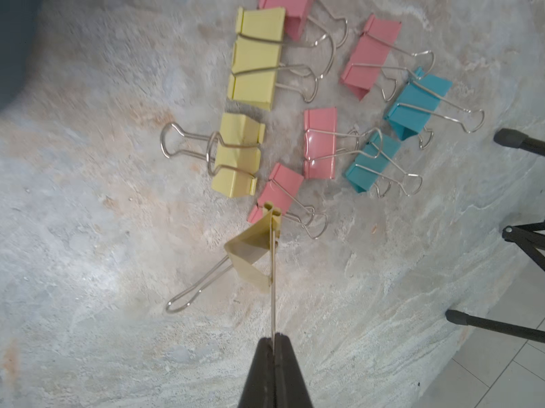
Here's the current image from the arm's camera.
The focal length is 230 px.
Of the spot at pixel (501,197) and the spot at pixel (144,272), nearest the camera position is the spot at pixel (144,272).
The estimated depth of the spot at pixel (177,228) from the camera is 172 millimetres.
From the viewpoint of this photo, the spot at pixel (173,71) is 151 millimetres away.
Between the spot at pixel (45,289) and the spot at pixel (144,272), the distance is 59 millimetres.
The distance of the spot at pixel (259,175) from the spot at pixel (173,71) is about 86 millimetres.
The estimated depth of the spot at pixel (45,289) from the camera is 149 millimetres.
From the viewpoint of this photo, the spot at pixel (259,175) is 187 millimetres away.
